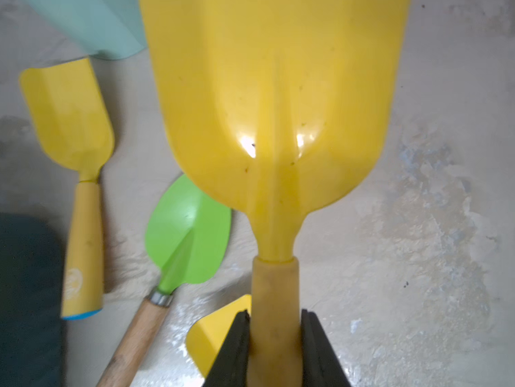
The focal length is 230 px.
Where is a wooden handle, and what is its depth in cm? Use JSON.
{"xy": [123, 365], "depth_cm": 17.8}
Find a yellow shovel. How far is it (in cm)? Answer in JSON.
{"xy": [60, 89], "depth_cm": 21.4}
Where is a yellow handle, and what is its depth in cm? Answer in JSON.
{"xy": [85, 251], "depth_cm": 19.0}
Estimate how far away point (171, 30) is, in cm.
8.2
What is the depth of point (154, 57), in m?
0.082
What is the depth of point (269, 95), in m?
0.088
